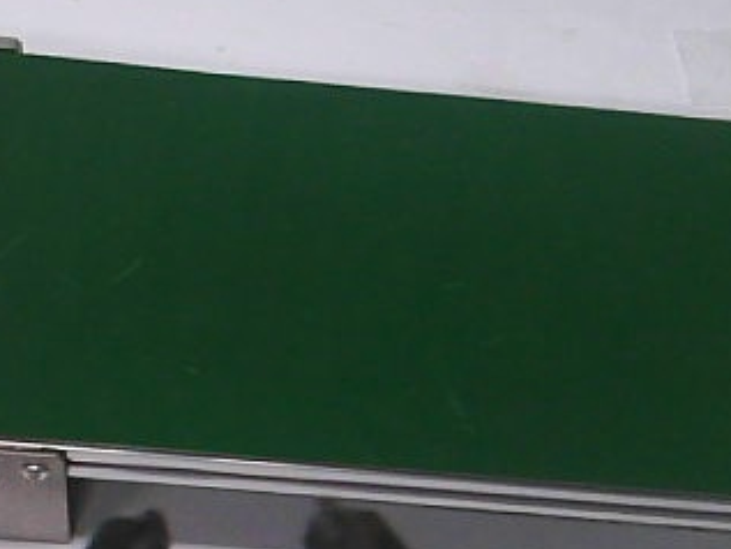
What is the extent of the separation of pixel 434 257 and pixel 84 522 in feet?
0.484

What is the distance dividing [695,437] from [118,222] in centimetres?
18.9

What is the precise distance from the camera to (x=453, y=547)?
1.294 feet

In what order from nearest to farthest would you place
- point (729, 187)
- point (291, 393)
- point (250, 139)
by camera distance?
1. point (291, 393)
2. point (250, 139)
3. point (729, 187)

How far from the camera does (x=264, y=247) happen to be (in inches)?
14.32

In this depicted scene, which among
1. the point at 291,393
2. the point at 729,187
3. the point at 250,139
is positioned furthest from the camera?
the point at 729,187

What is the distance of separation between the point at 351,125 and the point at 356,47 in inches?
4.97

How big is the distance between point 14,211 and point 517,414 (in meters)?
0.170

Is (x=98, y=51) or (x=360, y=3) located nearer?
(x=98, y=51)

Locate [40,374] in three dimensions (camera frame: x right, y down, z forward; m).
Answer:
(-0.095, 0.029, 0.324)

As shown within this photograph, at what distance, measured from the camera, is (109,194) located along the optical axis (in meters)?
0.364

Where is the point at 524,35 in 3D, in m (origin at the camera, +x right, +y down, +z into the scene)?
(0.071, -0.109, 0.536)

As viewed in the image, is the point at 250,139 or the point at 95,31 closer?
the point at 250,139

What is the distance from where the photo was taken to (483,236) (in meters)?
0.382

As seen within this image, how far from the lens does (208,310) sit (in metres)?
0.347

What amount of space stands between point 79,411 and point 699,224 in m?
0.218

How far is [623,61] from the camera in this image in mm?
539

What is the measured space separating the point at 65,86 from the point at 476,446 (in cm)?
18.4

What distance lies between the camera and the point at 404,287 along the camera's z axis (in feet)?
1.198

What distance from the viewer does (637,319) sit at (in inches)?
14.73

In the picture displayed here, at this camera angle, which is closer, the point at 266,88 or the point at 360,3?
the point at 266,88

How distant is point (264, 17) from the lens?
1.687ft

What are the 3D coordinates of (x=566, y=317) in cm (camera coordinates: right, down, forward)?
(6.3, 1.4, 37.0)
